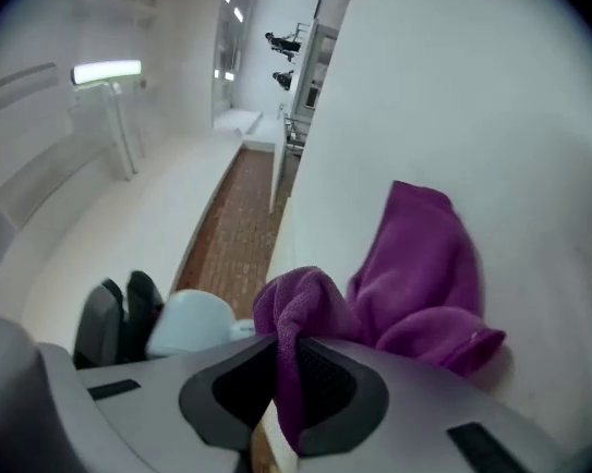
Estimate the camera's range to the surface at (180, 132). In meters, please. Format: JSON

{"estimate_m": 2.634}

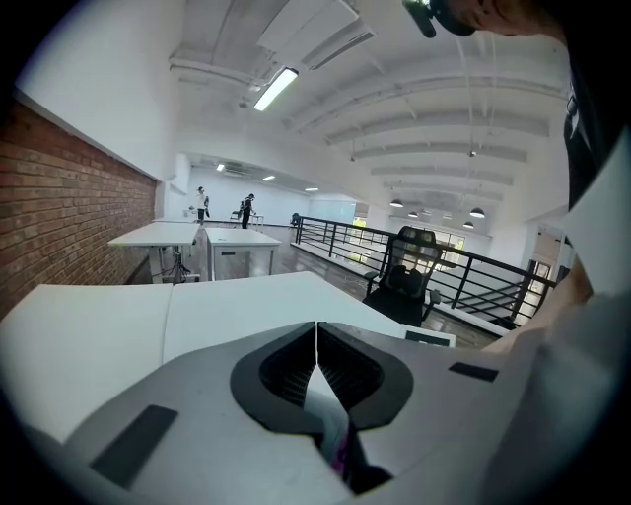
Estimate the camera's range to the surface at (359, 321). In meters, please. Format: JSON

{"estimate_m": 0.438}

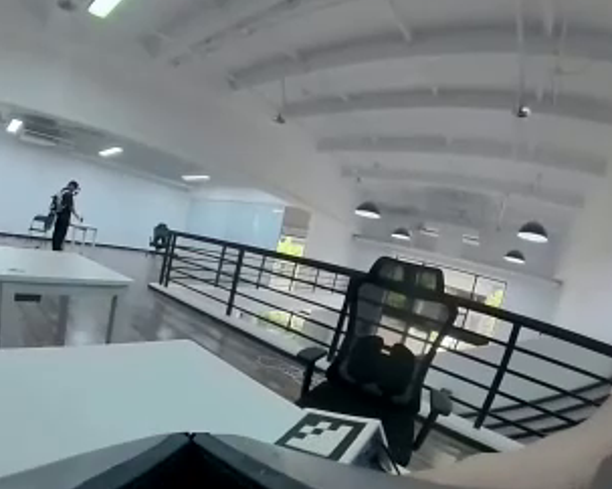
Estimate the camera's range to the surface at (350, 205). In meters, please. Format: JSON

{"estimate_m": 7.182}

